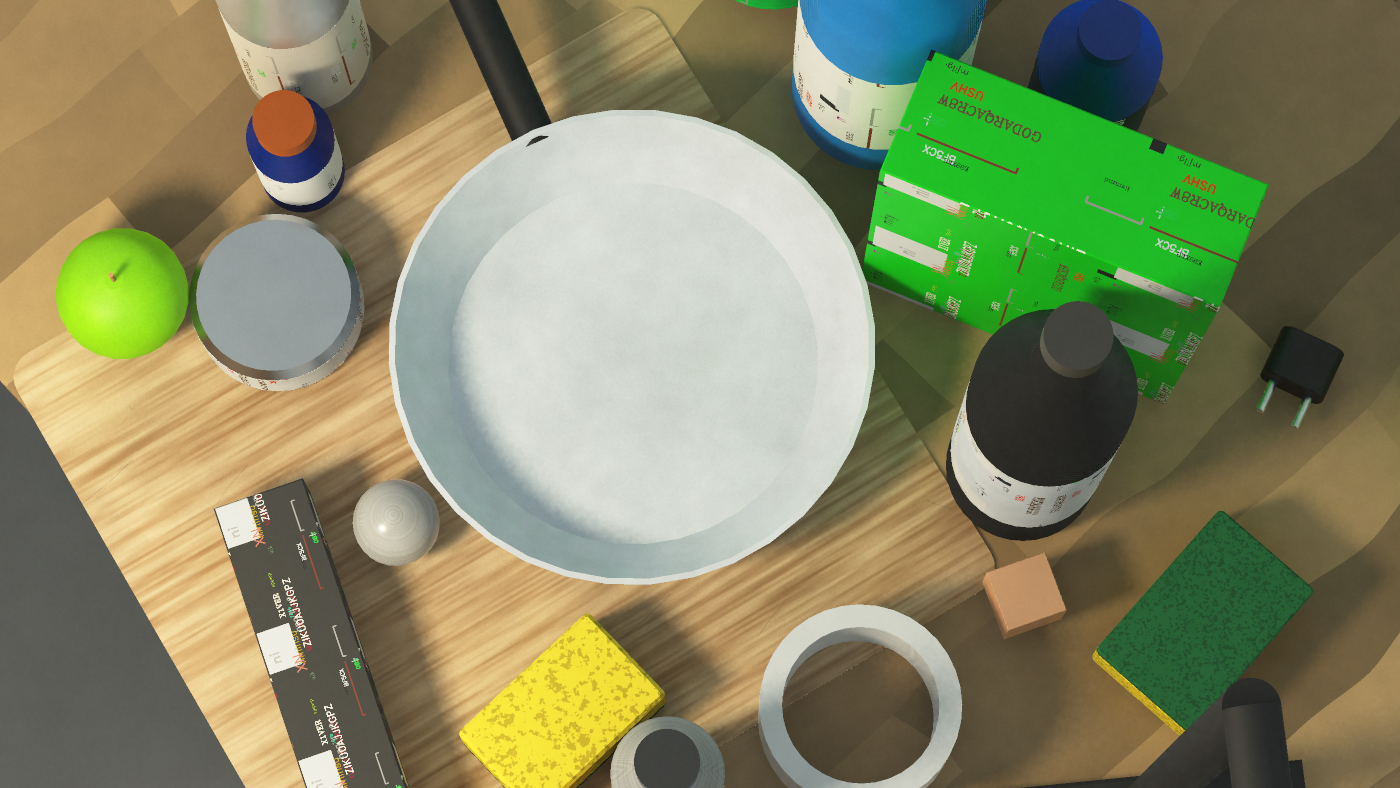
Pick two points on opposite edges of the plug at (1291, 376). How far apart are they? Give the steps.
True span: about 3.4 cm
Opposite edges: (1265, 364), (1326, 392)
Span in pixels = sqrt((1326 - 1265)^2 + (392 - 364)^2) = 67 px
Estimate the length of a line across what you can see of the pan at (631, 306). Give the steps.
True span: about 23.6 cm
Opposite edges: (405, 265), (874, 352)
Span in pixels = sqrt((874 - 405)^2 + (352 - 265)^2) = 477 px
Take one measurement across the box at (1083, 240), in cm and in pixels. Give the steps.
True span: about 16.4 cm
Opposite edges: (884, 161), (1223, 297)
Span in pixels = sqrt((1223 - 884)^2 + (297 - 161)^2) = 365 px
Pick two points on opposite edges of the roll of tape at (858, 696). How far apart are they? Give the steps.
True span: about 9.7 cm
Opposite edges: (760, 696), (960, 696)
Span in pixels = 960 - 760 = 200 px
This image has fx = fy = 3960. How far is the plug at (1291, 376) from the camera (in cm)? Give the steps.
Depth = focal length * true span / span in pixels = 3960 * 3.4 / 67 = 201.0 cm
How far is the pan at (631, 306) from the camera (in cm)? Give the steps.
Depth = focal length * true span / span in pixels = 3960 * 23.6 / 477 = 195.9 cm
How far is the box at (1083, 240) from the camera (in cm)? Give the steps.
Depth = focal length * true span / span in pixels = 3960 * 16.4 / 365 = 177.9 cm
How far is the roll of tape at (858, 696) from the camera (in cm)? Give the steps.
Depth = focal length * true span / span in pixels = 3960 * 9.7 / 200 = 192.1 cm
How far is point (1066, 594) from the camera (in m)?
1.973
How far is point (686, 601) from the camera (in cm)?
197.1
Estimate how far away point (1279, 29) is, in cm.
203.3
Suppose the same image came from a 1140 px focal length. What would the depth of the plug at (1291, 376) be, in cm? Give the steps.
Depth = focal length * true span / span in pixels = 1140 * 3.4 / 67 = 57.9 cm
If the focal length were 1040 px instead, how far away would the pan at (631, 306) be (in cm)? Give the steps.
Depth = focal length * true span / span in pixels = 1040 * 23.6 / 477 = 51.5 cm
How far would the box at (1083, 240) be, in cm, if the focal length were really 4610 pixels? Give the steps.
Depth = focal length * true span / span in pixels = 4610 * 16.4 / 365 = 207.1 cm
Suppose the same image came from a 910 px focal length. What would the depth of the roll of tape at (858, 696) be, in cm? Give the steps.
Depth = focal length * true span / span in pixels = 910 * 9.7 / 200 = 44.1 cm
